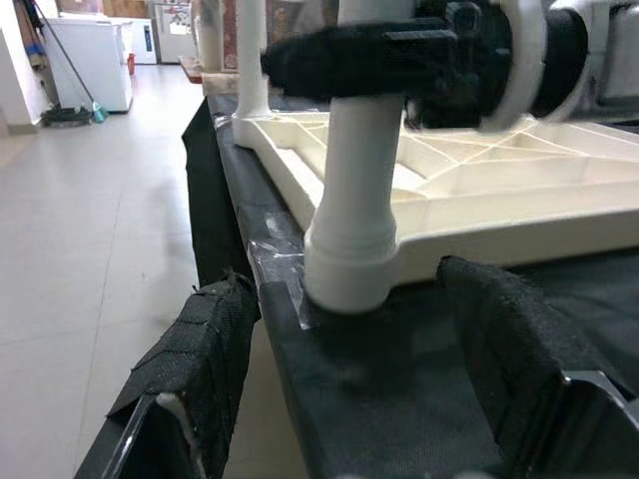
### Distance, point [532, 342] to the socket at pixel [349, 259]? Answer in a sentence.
I'd say 14.3 cm.

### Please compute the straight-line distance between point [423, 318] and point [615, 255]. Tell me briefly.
approx 17.3 cm

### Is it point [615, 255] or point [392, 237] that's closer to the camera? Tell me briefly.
point [392, 237]

